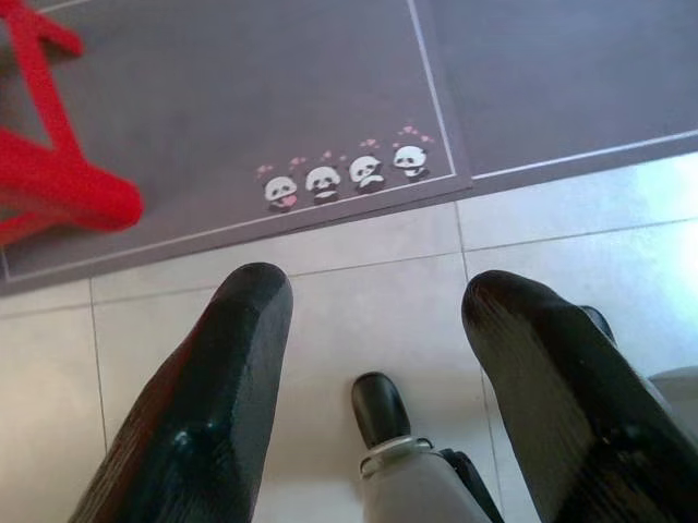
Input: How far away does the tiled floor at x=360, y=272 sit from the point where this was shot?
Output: The camera is 0.662 m from the tiled floor at x=360, y=272.
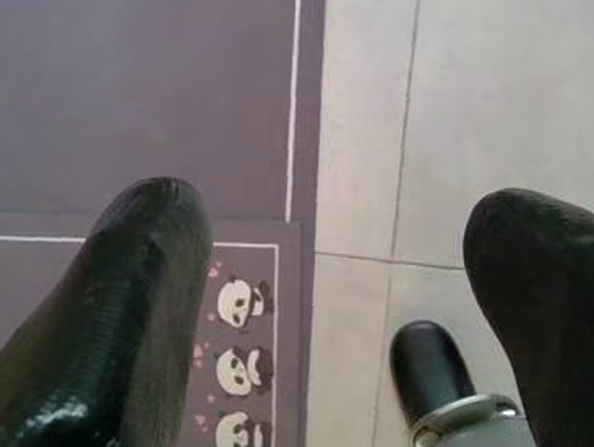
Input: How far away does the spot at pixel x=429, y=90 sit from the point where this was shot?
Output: The camera is 0.647 m from the spot at pixel x=429, y=90.
